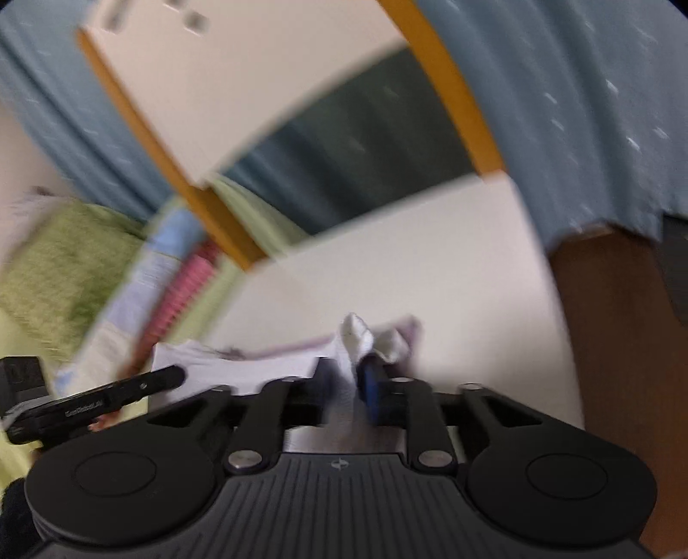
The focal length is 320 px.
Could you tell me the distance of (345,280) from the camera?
0.279 metres

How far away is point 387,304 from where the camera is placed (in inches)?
8.81

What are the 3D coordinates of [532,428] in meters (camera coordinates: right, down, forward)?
(0.046, 0.033, 0.061)

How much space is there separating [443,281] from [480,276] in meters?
0.026

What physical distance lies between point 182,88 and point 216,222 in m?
0.190

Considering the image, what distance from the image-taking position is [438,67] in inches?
8.09

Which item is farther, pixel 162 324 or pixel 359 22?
pixel 162 324

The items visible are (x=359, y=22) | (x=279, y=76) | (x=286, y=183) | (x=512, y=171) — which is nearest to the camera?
(x=359, y=22)

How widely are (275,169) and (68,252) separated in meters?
0.563

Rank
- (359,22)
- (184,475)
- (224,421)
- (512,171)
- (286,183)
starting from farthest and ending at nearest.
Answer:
1. (286,183)
2. (512,171)
3. (359,22)
4. (224,421)
5. (184,475)

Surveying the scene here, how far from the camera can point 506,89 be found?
0.416 meters

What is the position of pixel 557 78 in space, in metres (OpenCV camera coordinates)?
(0.367, -0.359, 0.358)

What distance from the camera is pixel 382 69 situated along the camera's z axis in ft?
1.400

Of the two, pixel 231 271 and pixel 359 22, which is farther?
pixel 231 271

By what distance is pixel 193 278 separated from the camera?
0.583 metres

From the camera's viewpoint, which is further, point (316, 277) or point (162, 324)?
point (162, 324)

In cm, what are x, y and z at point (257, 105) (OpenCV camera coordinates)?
(-8.4, -19.0, 28.2)

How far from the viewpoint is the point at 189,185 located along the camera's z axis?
1.256ft

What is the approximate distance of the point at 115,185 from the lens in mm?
851

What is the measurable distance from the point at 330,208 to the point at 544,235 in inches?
19.69

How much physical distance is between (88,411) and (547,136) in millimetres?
736

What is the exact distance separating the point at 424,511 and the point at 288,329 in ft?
0.806

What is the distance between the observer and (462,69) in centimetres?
41.0
